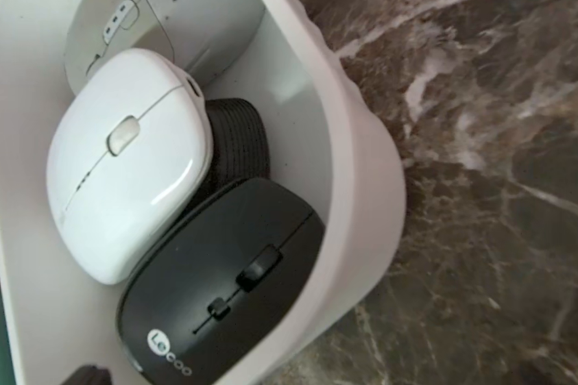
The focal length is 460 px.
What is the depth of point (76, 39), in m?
0.217
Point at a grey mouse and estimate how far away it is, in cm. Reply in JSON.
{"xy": [166, 16], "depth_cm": 19.2}
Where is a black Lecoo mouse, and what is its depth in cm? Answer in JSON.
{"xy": [223, 287], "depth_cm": 15.9}
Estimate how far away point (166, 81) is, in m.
0.163
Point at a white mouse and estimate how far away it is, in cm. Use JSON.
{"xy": [125, 162], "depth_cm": 16.6}
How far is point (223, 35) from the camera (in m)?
0.204
